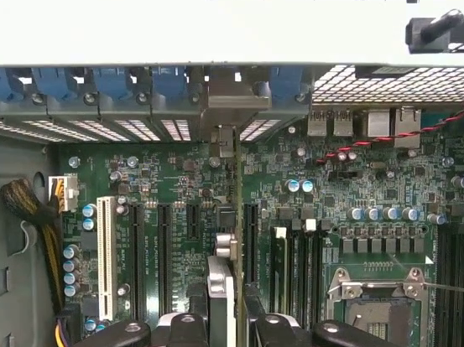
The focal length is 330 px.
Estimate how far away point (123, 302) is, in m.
0.239
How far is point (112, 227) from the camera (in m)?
0.228
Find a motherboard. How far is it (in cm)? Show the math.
Location: (340, 242)
Endpoints: (63, 229), (438, 244)
Span in pixels = sqrt((438 - 63)**2 + (244 - 229)**2) = 375 px
True span ~ 27.4 cm
Distance from the camera = focal length * true span / span in pixels = 330 * 27.4 / 375 = 24.1 cm
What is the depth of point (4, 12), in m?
0.084
